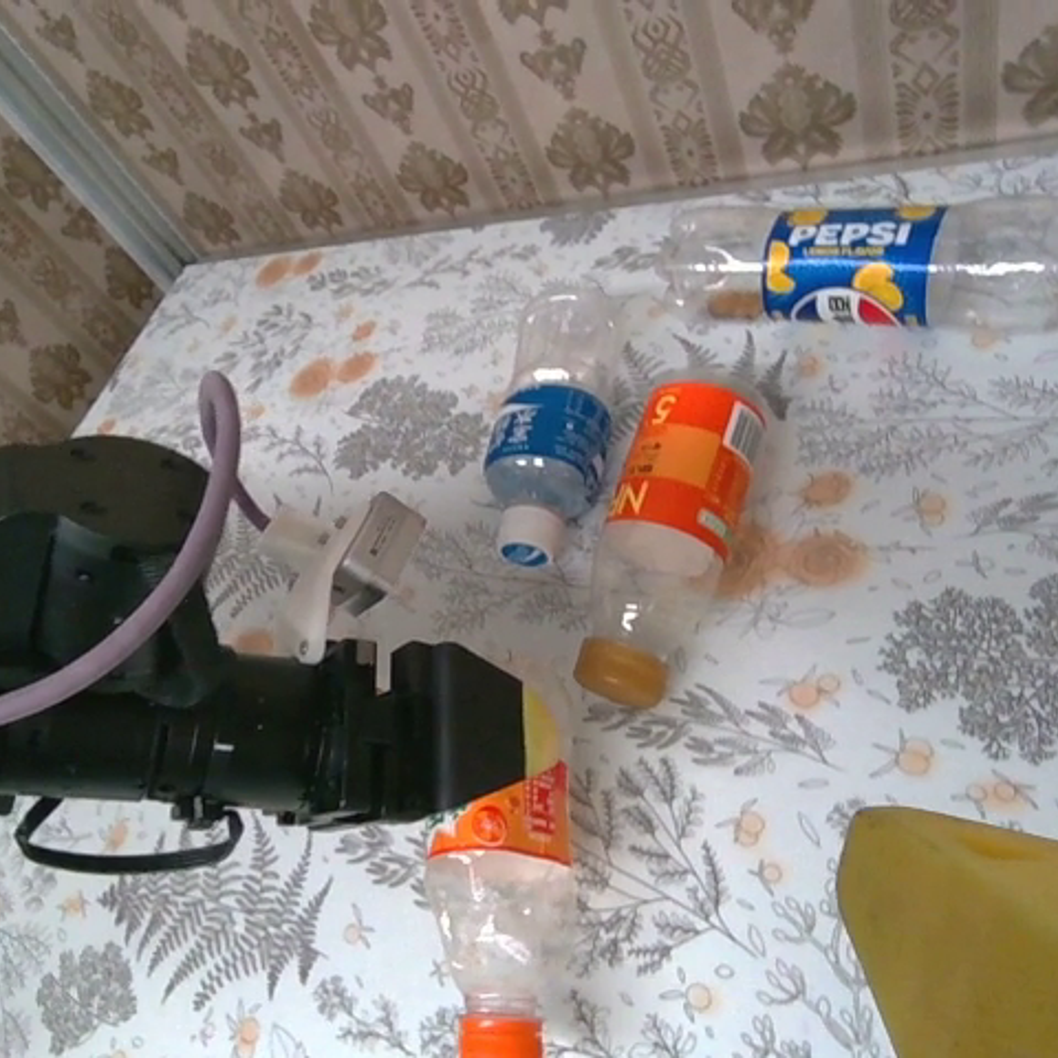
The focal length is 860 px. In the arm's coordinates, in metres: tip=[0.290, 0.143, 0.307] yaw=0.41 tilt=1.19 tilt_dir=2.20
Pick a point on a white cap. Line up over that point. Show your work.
White cap: pixel (532, 538)
Where the gripper would land: below the picture
Gap right in the picture ≈ -0.056 m
Gap up in the picture ≈ 0.239 m
Picture right, in the arm's axes = (cos(yaw), sin(yaw)) = (cos(0.41), sin(0.41)) = (0.917, 0.399)
Picture up, in the arm's axes = (-sin(yaw), cos(yaw)) = (-0.399, 0.917)
Move = gap right × picture right + gap up × picture up = -0.056 × (0.917, 0.399) + 0.239 × (-0.399, 0.917) = (-0.147, 0.197) m
Target = tip + move = (0.290, 0.143) + (-0.147, 0.197) = (0.143, 0.340) m
Length of the move = √((-0.147)² + 0.197²) = 0.246 m
Already lined up (within 0.02 m)? 0.246 ≥ 0.02, so no
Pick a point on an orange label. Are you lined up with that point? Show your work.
Orange label: pixel (688, 472)
Where the gripper would land: below the picture
Gap right in the picture ≈ 0.026 m
Gap up in the picture ≈ 0.234 m
Picture right, in the arm's axes = (cos(yaw), sin(yaw)) = (cos(0.41), sin(0.41)) = (0.917, 0.399)
Picture up, in the arm's axes = (-sin(yaw), cos(yaw)) = (-0.399, 0.917)
Move = gap right × picture right + gap up × picture up = 0.026 × (0.917, 0.399) + 0.234 × (-0.399, 0.917) = (-0.070, 0.225) m
Target = tip + move = (0.290, 0.143) + (-0.070, 0.225) = (0.220, 0.368) m
Length of the move = √((-0.070)² + 0.225²) = 0.236 m
Lined up (within 0.02 m)? 0.236 ≥ 0.02, so no
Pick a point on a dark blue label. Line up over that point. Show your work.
Dark blue label: pixel (840, 265)
Where the gripper would land: below the picture
Gap right in the picture ≈ 0.122 m
Gap up in the picture ≈ 0.329 m
Picture right, in the arm's axes = (cos(yaw), sin(yaw)) = (cos(0.41), sin(0.41)) = (0.917, 0.399)
Picture up, in the arm's axes = (-sin(yaw), cos(yaw)) = (-0.399, 0.917)
Move = gap right × picture right + gap up × picture up = 0.122 × (0.917, 0.399) + 0.329 × (-0.399, 0.917) = (-0.019, 0.350) m
Target = tip + move = (0.290, 0.143) + (-0.019, 0.350) = (0.271, 0.493) m
Length of the move = √((-0.019)² + 0.350²) = 0.351 m
Already lined up (within 0.02 m)? 0.351 ≥ 0.02, so no
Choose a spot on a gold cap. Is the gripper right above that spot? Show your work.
Gold cap: pixel (629, 677)
Where the gripper would land: below the picture
Gap right in the picture ≈ -0.024 m
Gap up in the picture ≈ 0.154 m
Picture right, in the arm's axes = (cos(yaw), sin(yaw)) = (cos(0.41), sin(0.41)) = (0.917, 0.399)
Picture up, in the arm's axes = (-sin(yaw), cos(yaw)) = (-0.399, 0.917)
Move = gap right × picture right + gap up × picture up = -0.024 × (0.917, 0.399) + 0.154 × (-0.399, 0.917) = (-0.083, 0.132) m
Target = tip + move = (0.290, 0.143) + (-0.083, 0.132) = (0.207, 0.275) m
Length of the move = √((-0.083)² + 0.132²) = 0.156 m
Lined up (within 0.02 m)? 0.156 ≥ 0.02, so no
